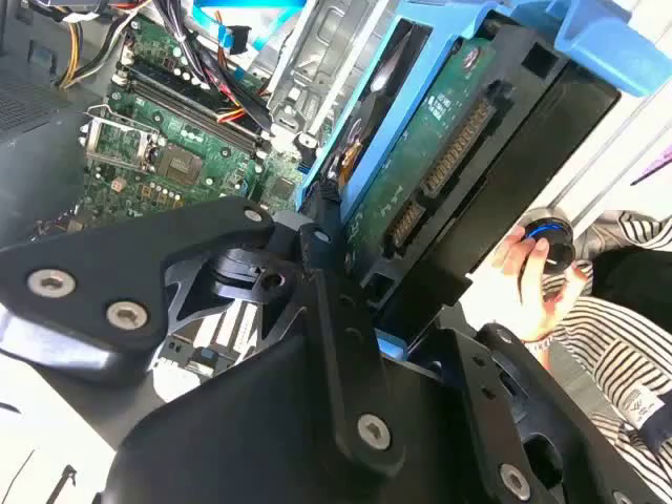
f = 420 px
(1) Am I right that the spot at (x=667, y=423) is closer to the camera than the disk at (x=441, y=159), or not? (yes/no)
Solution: No
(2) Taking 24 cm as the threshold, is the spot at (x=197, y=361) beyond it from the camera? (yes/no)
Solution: Yes
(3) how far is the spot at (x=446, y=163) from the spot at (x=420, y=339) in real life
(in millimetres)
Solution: 48 mm
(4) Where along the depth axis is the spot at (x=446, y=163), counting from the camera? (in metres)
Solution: 0.094 m or so.
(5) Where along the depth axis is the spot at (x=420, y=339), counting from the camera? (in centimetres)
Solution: I'd estimate 11.3 cm.
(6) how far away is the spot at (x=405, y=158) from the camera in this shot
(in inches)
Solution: The spot at (x=405, y=158) sits about 4.4 in away.
